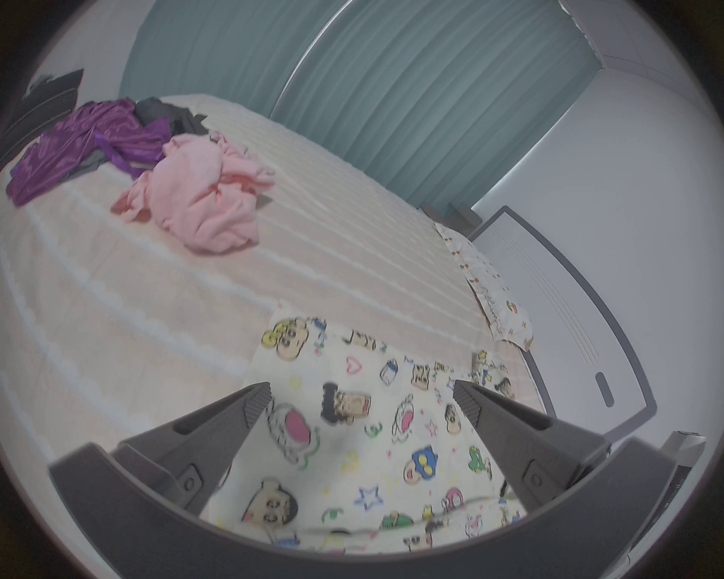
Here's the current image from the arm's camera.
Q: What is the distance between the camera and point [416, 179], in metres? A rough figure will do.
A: The depth is 1.33 m.
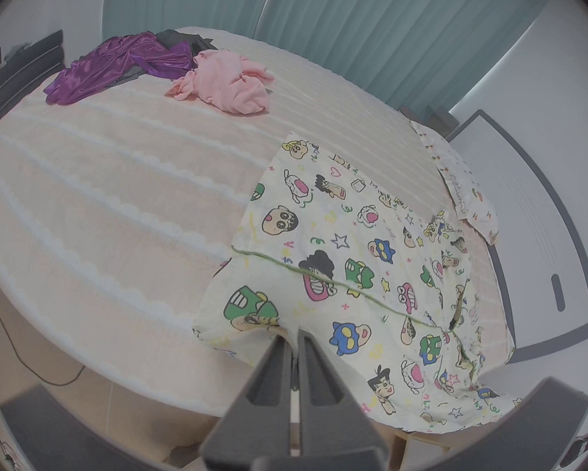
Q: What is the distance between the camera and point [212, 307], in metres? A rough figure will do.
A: The depth is 0.14 m.
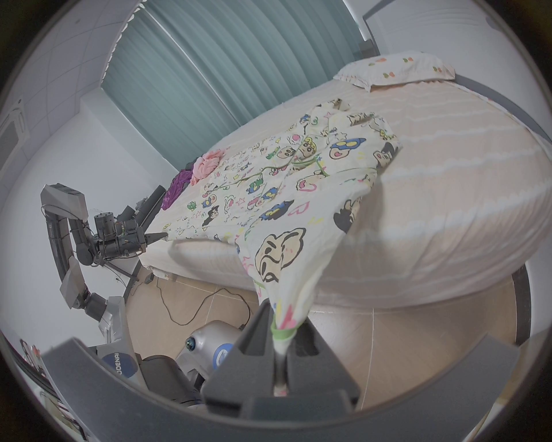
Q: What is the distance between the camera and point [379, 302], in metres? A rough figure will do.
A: The depth is 0.23 m.
